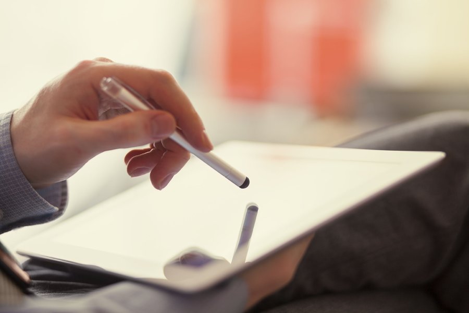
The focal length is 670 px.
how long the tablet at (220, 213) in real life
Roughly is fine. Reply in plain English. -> The longest side of the tablet at (220, 213) is approximately 11 inches.
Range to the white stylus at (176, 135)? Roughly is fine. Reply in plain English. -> Measured from the camera, the white stylus at (176, 135) is 15 inches away.
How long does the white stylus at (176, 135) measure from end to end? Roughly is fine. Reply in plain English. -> The longest visible dimension of the white stylus at (176, 135) is 4 inches.
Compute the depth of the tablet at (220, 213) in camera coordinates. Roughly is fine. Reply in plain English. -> The estimated depth of the tablet at (220, 213) from the camera is 18 inches.
